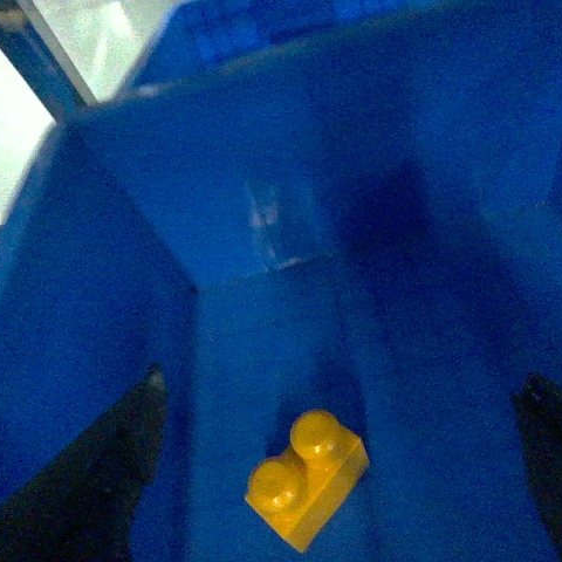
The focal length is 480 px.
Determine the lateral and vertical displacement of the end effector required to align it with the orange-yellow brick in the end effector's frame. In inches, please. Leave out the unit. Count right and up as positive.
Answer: (+0.0, -5.4)
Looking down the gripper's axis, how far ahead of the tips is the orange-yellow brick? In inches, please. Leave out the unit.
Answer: 3.4
